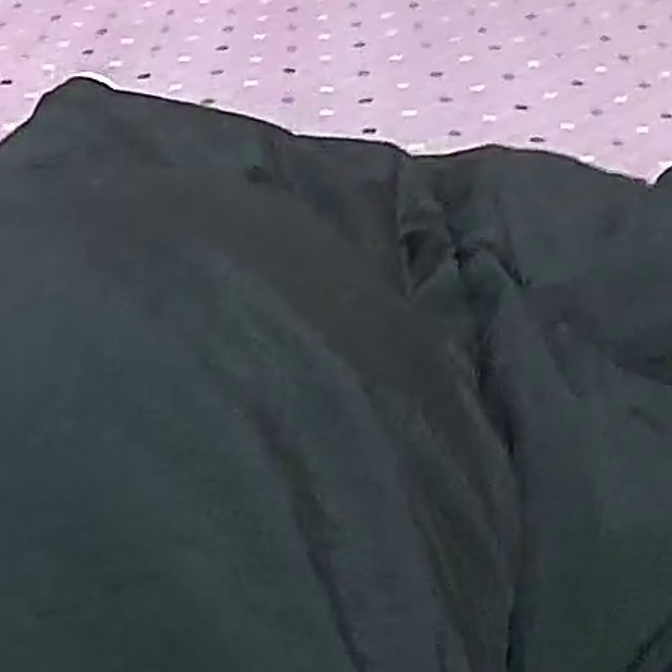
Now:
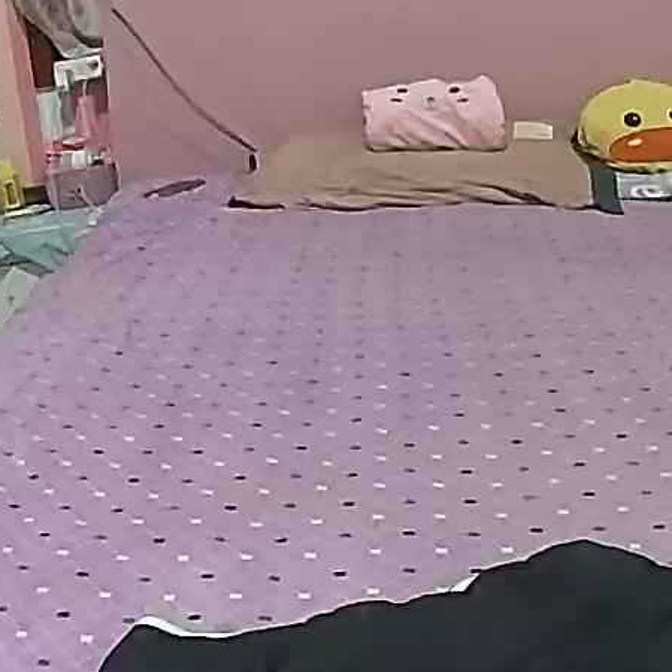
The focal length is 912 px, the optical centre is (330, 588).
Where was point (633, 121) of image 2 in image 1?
out of view
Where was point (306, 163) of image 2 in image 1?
out of view
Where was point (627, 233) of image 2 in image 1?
out of view
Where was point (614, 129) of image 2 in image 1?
out of view
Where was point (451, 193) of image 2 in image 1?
out of view
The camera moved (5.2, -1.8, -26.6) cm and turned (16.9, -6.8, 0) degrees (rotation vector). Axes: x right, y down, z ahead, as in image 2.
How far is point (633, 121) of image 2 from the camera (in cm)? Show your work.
Same point in image 1: out of view, so can't triangulate
Depth ≈ 164.3 cm
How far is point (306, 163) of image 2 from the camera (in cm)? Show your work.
Same point in image 1: out of view, so can't triangulate
Depth ≈ 171.0 cm
